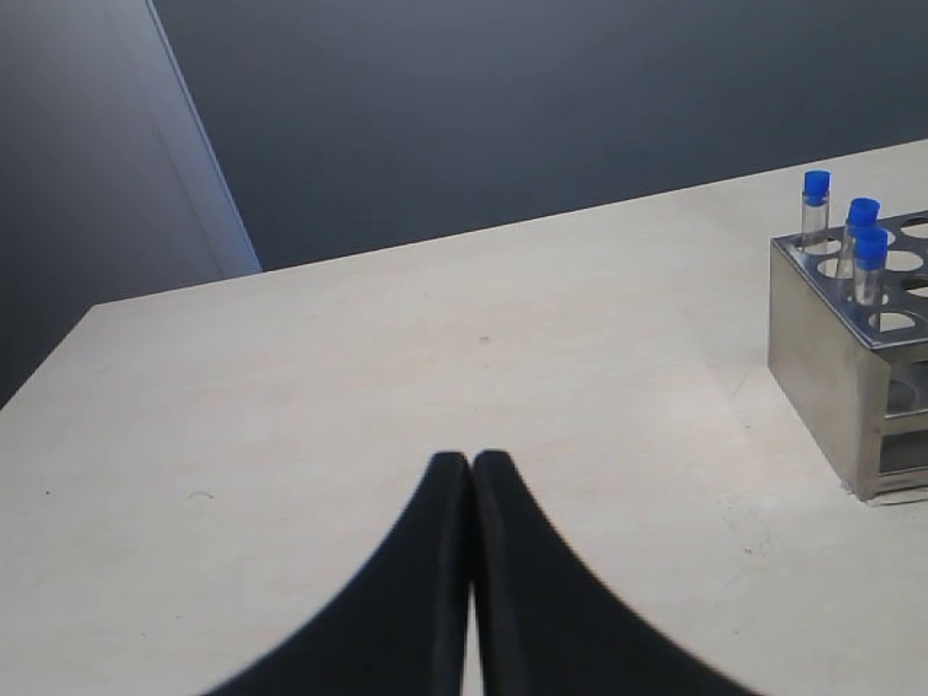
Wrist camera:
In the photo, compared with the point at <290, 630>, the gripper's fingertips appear higher.
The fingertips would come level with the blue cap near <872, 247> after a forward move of 205mm.
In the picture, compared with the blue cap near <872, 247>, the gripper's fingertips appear lower.
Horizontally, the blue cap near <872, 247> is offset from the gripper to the right.
